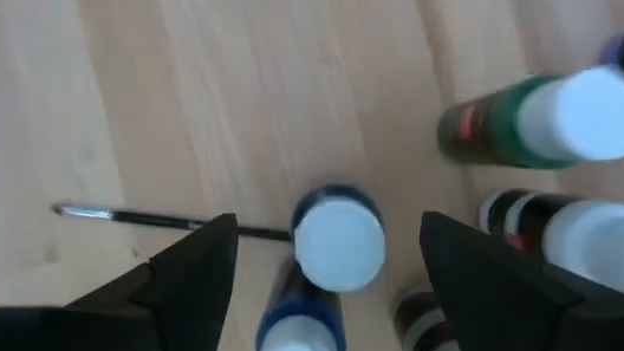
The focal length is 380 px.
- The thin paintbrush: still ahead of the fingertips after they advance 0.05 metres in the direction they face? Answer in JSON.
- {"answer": true}
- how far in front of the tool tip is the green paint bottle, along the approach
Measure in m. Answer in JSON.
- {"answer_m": 0.011}
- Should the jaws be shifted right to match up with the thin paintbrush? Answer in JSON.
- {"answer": false}
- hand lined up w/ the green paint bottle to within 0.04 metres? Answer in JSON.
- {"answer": false}
